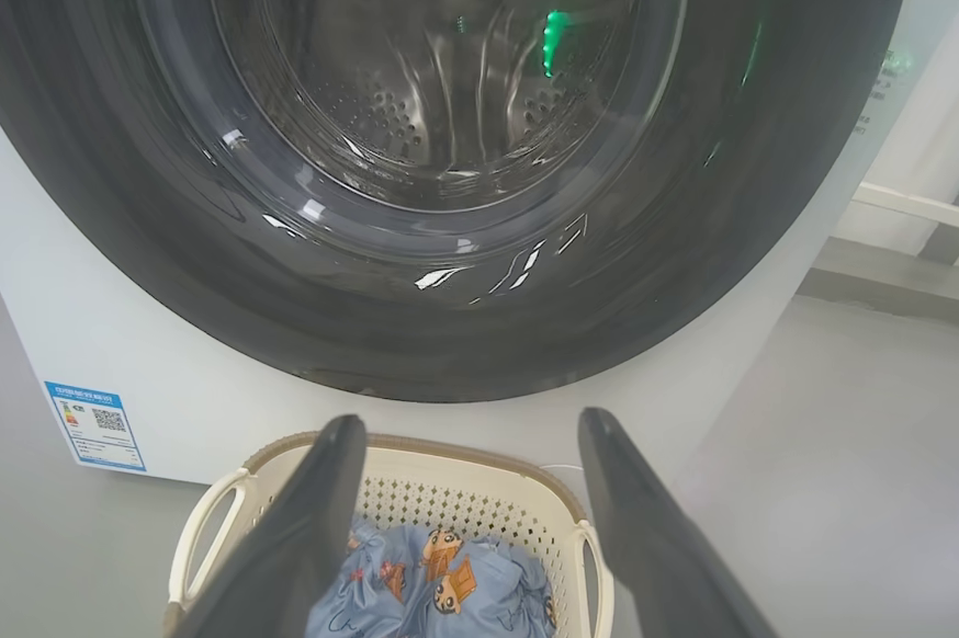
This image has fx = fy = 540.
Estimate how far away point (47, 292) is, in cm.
40.4
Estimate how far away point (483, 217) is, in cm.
39.1
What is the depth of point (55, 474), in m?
0.55
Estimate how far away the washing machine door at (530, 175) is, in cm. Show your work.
True span ≈ 46.2 cm
Opposite edges: (35, 175), (824, 175)
Span in pixels = 824 − 35 = 789 px
Depth = focal length × true span / span in pixels = 540 × 46.2 / 789 = 31.6 cm
